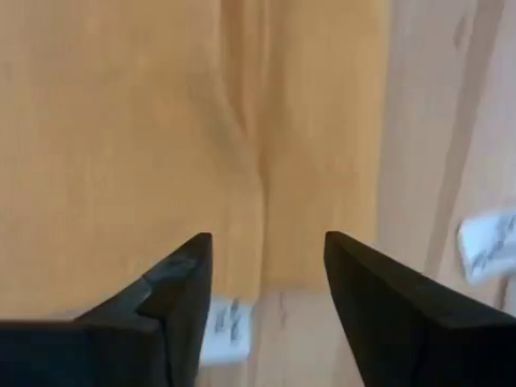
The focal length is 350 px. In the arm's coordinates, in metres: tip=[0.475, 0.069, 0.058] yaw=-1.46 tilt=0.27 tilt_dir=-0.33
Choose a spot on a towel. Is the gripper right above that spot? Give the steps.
Towel: at (254, 161)
Going straight down, the gripper lands at: (244, 217)
Error right in the image ~ 0.004 m
Error up in the image ~ 0.027 m
Image right, in the arm's axes = (cos(yaw), sin(yaw)) = (cos(-1.46), sin(-1.46)) = (0.111, -0.994)
Image up, in the arm's axes = (-sin(yaw), cos(yaw)) = (0.994, 0.111)
Move = error right * image right + error up * image up = 0.004 * (0.111, -0.994) + 0.027 * (0.994, 0.111) = (0.027, -0.001) m
Target = tip + move = (0.475, 0.069) + (0.027, -0.001) = (0.502, 0.068) m
Length of the move = sqrt(0.027**2 + (-0.001)**2) = 0.027 m
Lined up (within 0.02 m)? 0.027 >= 0.02, so no
